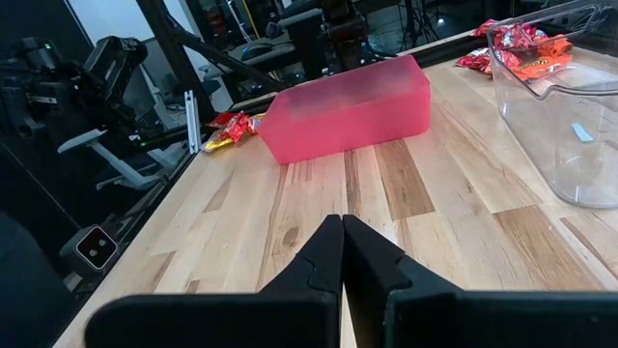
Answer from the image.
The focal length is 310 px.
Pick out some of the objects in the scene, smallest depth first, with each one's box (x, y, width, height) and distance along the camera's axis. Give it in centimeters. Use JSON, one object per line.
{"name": "clear plastic bin", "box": [488, 0, 130, 208], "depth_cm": 23.1}
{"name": "pink plastic box", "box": [259, 55, 172, 108], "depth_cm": 41.9}
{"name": "orange candy bag", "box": [512, 54, 60, 26], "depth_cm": 45.5}
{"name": "orange candy bag", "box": [535, 35, 38, 22], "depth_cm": 48.4}
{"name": "red candy bag", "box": [531, 29, 17, 14], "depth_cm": 56.4}
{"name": "red candy bag", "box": [456, 47, 35, 23], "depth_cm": 59.4}
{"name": "red candy bag", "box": [223, 114, 25, 29], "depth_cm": 64.8}
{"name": "yellow snack wrapper", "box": [202, 130, 32, 23], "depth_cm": 65.6}
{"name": "red candy bag", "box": [208, 112, 29, 17], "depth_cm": 70.5}

